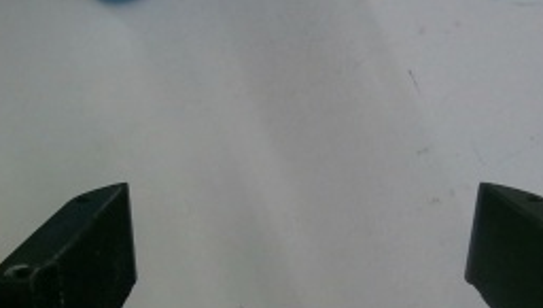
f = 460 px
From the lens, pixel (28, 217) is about 228 mm away.
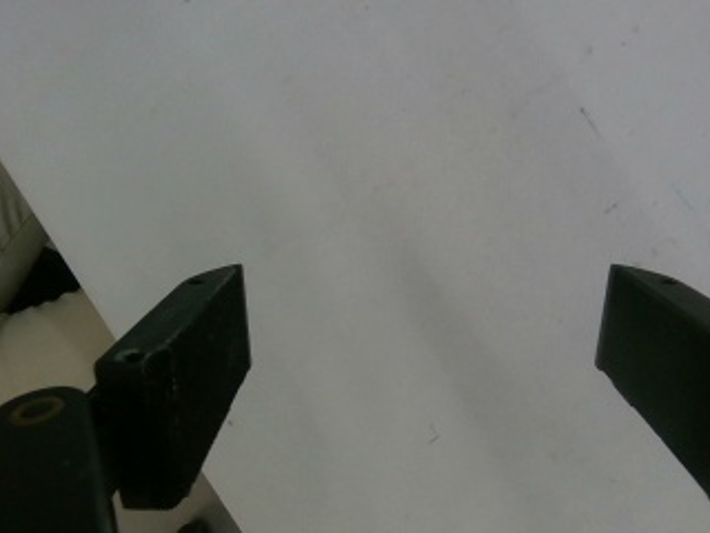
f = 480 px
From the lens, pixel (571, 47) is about 205 mm away.
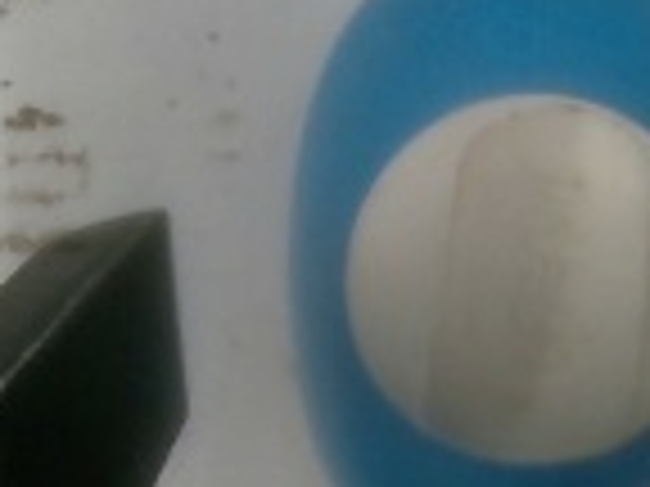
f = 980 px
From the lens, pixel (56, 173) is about 283 mm away.
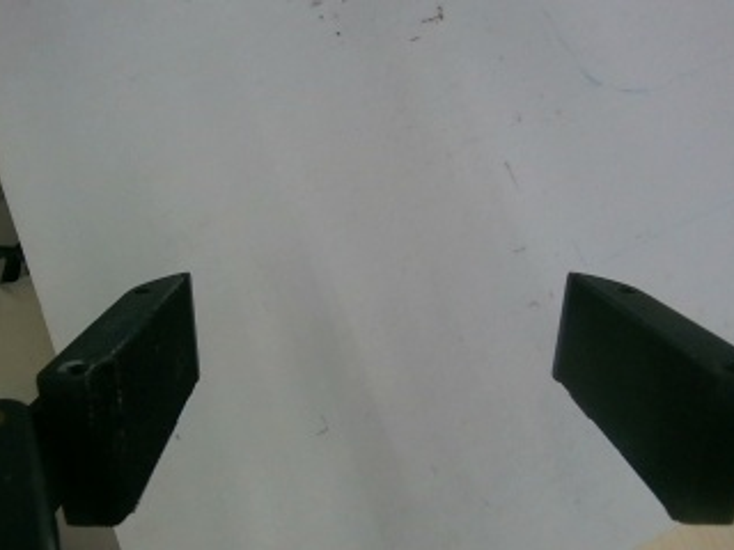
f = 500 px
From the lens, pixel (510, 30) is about 276 mm away.
